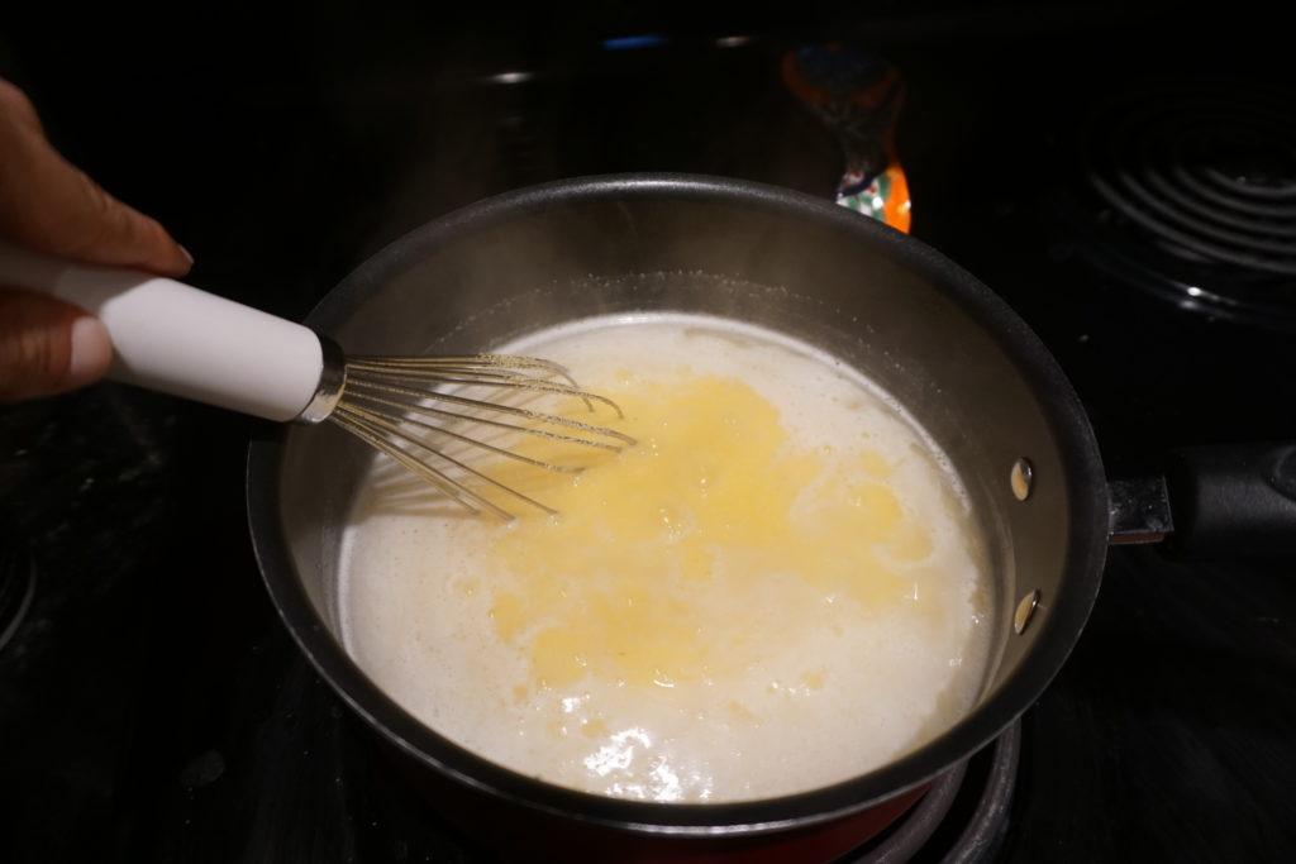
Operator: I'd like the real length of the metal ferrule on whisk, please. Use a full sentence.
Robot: Along its longest axis, the metal ferrule on whisk measures 2.2 cm.
